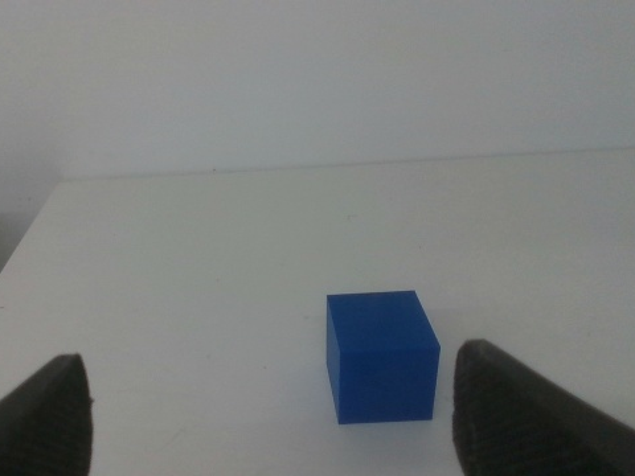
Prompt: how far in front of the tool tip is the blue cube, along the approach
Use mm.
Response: about 154 millimeters

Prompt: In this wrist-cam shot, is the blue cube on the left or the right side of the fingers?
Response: right

